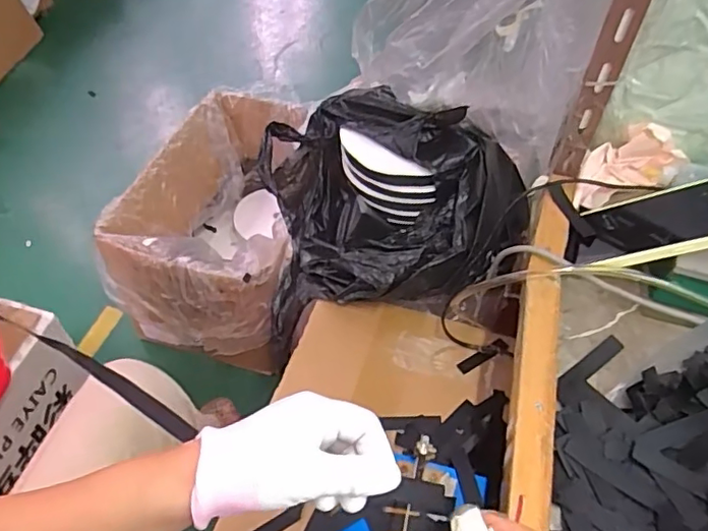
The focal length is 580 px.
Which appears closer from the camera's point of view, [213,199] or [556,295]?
[556,295]

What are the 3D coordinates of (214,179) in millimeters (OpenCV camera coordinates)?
(-309, -190, 1283)

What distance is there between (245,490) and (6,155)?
6.237 ft

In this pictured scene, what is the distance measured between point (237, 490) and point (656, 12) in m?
0.531

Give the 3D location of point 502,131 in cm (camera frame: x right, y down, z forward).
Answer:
(19.9, -18.0, 78.1)

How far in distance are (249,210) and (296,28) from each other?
1.118m

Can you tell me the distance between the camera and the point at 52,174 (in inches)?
70.57

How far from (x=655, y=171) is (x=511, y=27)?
0.233 metres

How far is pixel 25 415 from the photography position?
0.936 meters

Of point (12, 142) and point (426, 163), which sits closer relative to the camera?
point (426, 163)

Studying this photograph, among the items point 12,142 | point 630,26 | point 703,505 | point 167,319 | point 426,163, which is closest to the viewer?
point 703,505

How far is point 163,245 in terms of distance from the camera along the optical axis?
3.482 ft

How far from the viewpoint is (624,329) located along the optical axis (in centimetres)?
51.6

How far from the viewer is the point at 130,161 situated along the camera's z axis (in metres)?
1.744

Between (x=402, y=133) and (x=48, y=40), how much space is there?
6.449 feet

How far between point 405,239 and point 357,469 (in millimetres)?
495

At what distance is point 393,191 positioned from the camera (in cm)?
79.6

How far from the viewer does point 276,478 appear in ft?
1.110

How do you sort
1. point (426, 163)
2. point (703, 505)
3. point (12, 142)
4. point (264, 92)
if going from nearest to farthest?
point (703, 505) → point (426, 163) → point (264, 92) → point (12, 142)

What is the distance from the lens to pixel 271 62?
2025 mm

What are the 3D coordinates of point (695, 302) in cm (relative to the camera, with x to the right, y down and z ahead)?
(30.3, 3.3, 51.6)

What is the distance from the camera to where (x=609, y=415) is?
448 millimetres

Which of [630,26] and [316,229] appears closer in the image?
[630,26]
